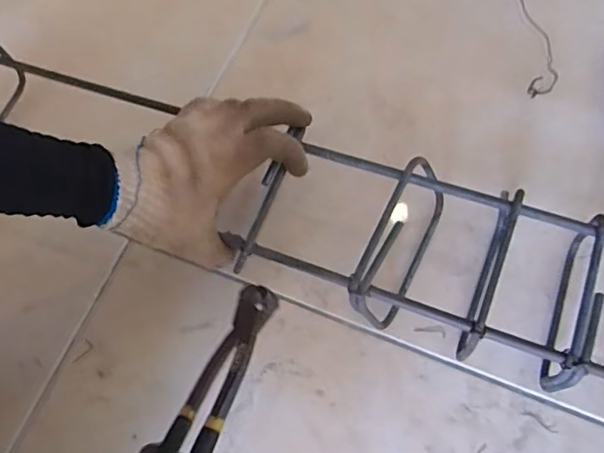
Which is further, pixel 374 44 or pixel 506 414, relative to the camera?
pixel 374 44

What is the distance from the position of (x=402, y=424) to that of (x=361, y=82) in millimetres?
354

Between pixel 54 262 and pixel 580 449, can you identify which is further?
pixel 54 262

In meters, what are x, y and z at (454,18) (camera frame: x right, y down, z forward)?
(0.171, -0.234, 0.609)

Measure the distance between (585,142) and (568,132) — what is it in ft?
0.061

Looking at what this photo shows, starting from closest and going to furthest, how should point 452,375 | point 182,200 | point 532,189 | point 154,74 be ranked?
point 182,200 → point 452,375 → point 532,189 → point 154,74

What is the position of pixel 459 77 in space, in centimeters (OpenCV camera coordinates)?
(16.7, -15.7, 57.4)

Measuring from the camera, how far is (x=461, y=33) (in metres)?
0.599

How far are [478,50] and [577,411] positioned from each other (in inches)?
14.57

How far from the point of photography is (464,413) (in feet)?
1.488

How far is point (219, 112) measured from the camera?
460 mm

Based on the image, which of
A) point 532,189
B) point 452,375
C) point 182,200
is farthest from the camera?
point 532,189

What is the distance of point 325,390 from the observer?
47.0cm

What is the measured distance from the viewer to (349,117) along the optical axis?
572 mm

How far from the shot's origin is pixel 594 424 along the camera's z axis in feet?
1.448

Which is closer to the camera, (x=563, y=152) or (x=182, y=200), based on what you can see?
(x=182, y=200)

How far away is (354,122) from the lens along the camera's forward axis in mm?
568

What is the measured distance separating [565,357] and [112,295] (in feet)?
1.289

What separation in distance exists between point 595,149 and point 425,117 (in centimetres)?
16.6

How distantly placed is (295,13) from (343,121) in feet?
0.571

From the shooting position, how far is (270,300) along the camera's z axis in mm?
425

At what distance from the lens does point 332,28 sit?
0.634m

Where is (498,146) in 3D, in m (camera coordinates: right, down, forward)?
(0.196, -0.080, 0.539)
